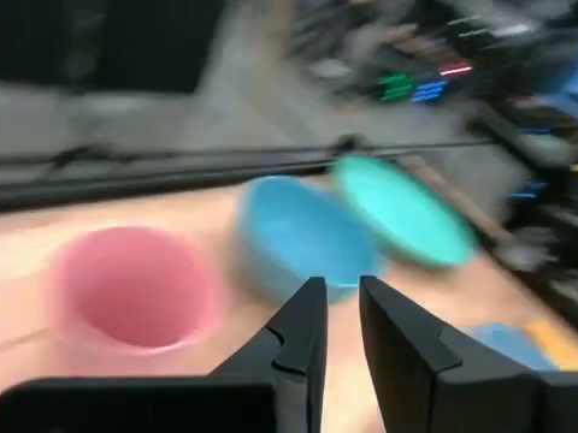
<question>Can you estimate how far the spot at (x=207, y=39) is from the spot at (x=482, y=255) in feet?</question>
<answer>Approx. 7.3 ft</answer>
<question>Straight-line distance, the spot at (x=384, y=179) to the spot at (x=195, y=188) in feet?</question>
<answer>Approx. 1.2 ft</answer>
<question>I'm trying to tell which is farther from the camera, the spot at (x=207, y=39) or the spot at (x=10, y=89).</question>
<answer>The spot at (x=207, y=39)</answer>
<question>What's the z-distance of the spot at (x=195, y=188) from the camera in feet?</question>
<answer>Approx. 1.5 ft</answer>
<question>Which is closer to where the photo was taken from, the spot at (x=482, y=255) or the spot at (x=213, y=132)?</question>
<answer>The spot at (x=482, y=255)</answer>
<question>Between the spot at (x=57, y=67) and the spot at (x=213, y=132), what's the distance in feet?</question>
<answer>Approx. 2.8 ft</answer>
